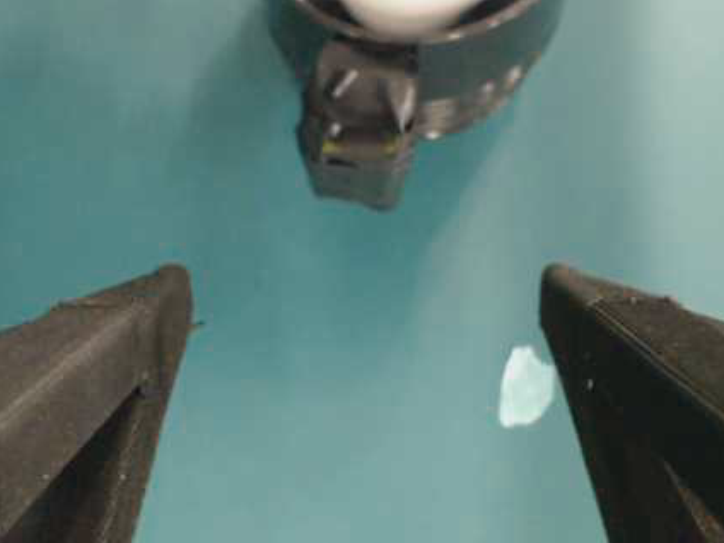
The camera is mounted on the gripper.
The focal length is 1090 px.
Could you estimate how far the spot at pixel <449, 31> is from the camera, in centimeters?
around 20.3 centimeters
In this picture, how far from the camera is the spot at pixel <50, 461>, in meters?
around 0.110 meters
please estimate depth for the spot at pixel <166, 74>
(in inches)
around 10.9 inches
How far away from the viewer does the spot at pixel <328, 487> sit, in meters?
around 0.250 meters
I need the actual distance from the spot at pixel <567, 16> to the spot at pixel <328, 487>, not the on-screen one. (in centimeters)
around 13.2 centimeters
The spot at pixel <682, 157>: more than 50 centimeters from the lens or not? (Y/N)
N
